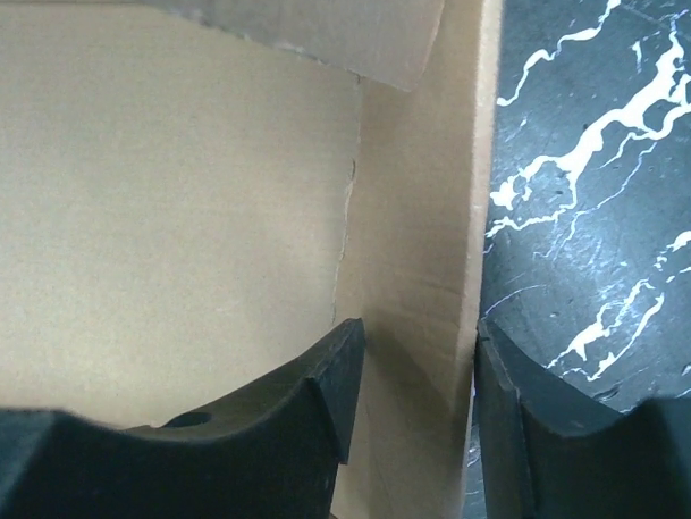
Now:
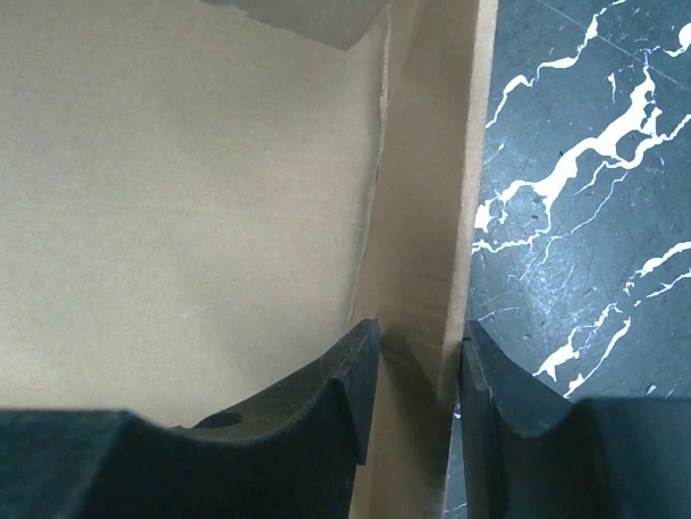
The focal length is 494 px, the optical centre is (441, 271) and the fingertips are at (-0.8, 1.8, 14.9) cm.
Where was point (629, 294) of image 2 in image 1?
[661, 270]
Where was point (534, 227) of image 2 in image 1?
[559, 203]
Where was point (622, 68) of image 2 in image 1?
[647, 36]
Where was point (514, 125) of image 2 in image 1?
[536, 100]
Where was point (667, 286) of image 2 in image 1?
out of view
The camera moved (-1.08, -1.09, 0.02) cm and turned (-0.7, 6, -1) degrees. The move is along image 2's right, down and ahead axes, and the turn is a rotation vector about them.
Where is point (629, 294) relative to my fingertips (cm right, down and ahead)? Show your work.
Match in image 1: (661, 270)
Lens distortion: small
Without the rotation = (661, 270) rotated by (0.7, -6, 1) degrees = (602, 267)
Disparity in x = 602 - 629 = -27 px
Pixels from centre = 602 - 441 = 161 px
Depth = (focal length * move right - pixels from centre * move ahead) / disparity = (494 * (-1.08) - 161 * 0.02) / (-27) = (-533.52 - 3.22) / (-27) = -536.74 / (-27) = 19.9 cm
Right of the camera = (x - centre x) * depth / focal length = (629 - 441) * 19.9 / 494 = 7.6 cm
Down from the camera = (y - centre y) * depth / focal length = (294 - 271) * 19.9 / 494 = 0.9 cm
From the fingertips = (right, down, depth) - fingertips = (7.6, 0.9, 19.9) - (-0.8, 1.8, 14.9) = (8.4, -0.9, 5.0) cm
Between the fingers? no
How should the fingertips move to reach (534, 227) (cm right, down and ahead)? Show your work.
Match in image 1: (559, 203)
Lens distortion: small
Without the rotation = (559, 203) rotated by (0.7, -6, 1) degrees = (507, 200)
Disparity in x = 507 - 534 = -27 px
Pixels from centre = 507 - 441 = 66 px
Depth = (focal length * move right - pixels from centre * move ahead) / disparity = (494 * (-1.08) - 66 * 0.02) / (-27) = (-533.52 - 1.32) / (-27) = -534.84 / (-27) = 19.8 cm
Right of the camera = (x - centre x) * depth / focal length = (534 - 441) * 19.8 / 494 = 3.7 cm
Down from the camera = (y - centre y) * depth / focal length = (227 - 271) * 19.8 / 494 = -1.8 cm
From the fingertips = (right, down, depth) - fingertips = (3.7, -1.8, 19.8) - (-0.8, 1.8, 14.9) = (4.5, -3.6, 4.9) cm
Between the fingers? no
